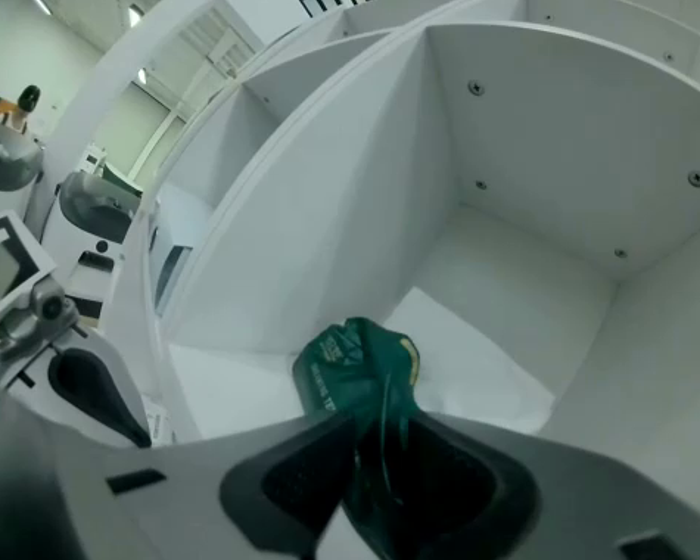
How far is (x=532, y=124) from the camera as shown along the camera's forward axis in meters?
0.130

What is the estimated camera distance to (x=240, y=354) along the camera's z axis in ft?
0.519

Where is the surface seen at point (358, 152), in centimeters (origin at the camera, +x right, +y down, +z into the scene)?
(0.5, -9.3, 15.3)

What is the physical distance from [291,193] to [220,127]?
0.422m

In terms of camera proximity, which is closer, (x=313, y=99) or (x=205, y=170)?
(x=313, y=99)

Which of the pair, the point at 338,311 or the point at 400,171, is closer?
the point at 400,171

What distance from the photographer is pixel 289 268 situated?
162mm

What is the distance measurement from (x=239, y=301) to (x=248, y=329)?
26 millimetres

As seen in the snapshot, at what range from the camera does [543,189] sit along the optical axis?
0.176 meters

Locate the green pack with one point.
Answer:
(351, 361)

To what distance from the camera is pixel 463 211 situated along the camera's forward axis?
301 mm

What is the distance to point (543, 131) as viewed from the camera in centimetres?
12.8

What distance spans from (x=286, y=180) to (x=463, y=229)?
0.848 ft

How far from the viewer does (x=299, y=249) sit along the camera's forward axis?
16.1cm

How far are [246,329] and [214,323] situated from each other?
0.083 feet

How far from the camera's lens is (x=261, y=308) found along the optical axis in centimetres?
15.9

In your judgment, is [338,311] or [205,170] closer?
[338,311]

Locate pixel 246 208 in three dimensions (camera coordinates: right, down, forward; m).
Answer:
(-0.060, -0.042, 0.123)
